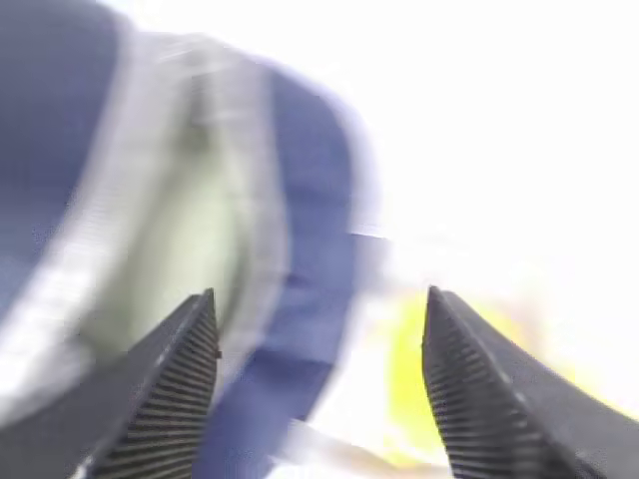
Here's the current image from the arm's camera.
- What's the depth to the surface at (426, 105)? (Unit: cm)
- roughly 27.9 centimeters
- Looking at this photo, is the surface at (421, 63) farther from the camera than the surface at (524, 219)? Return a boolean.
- true
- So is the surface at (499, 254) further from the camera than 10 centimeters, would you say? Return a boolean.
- true
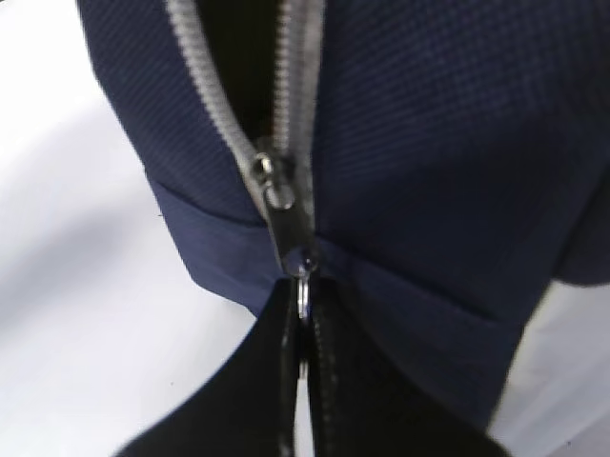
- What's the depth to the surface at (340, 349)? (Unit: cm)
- roughly 8.3 centimeters
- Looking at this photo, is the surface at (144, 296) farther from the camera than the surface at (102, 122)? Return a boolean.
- false
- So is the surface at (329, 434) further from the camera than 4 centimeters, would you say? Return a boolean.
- true
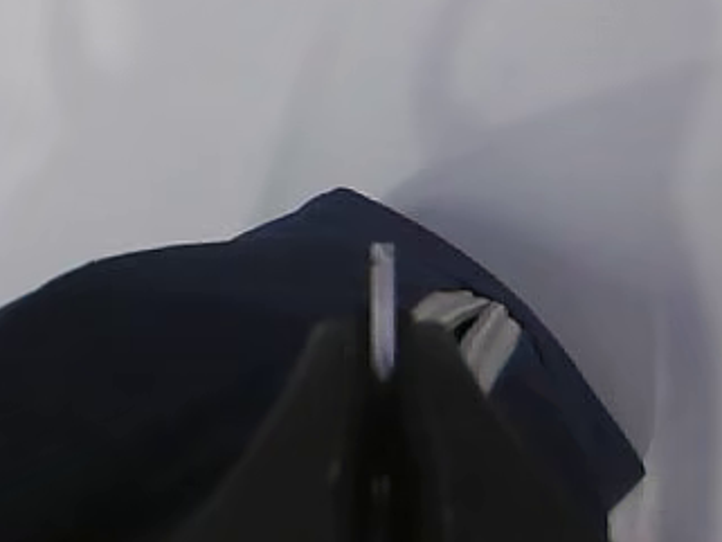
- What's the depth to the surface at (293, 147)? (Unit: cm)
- roughly 39.5 centimeters
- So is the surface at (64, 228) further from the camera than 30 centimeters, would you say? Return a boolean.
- true
